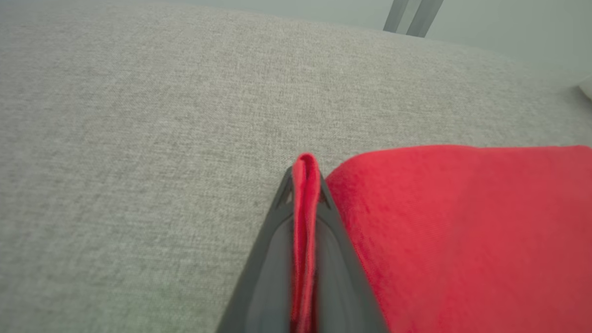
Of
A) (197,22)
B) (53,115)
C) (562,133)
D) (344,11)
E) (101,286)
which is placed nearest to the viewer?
(101,286)

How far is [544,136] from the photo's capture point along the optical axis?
5.47 inches

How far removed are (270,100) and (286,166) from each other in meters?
0.044

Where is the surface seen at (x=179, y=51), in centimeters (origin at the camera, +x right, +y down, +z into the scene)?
(-7.4, -7.4, 14.9)

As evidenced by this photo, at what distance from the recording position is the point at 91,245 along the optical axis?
0.076 meters

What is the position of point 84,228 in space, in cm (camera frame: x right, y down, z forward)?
(-7.2, 2.1, 7.9)

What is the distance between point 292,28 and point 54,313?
210 mm

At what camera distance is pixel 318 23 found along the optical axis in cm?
20.4

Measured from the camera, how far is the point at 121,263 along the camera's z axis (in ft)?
0.245

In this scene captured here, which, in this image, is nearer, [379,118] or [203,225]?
[203,225]

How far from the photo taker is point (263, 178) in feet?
0.323

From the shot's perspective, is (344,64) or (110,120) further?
(344,64)

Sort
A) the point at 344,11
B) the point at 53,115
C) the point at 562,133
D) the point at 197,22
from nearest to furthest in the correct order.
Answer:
the point at 53,115 → the point at 562,133 → the point at 197,22 → the point at 344,11

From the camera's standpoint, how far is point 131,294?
70mm

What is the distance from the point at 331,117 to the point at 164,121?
82 millimetres

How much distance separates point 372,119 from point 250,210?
0.081 meters

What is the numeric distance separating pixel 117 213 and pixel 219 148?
0.044 metres

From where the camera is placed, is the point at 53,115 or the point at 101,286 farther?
the point at 53,115

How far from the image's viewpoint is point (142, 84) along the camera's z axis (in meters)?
0.126

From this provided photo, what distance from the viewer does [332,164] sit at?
4.21 inches

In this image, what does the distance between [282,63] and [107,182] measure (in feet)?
0.379

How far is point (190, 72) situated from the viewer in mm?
135

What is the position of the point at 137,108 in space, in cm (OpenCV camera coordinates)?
(-7.7, -2.8, 11.4)
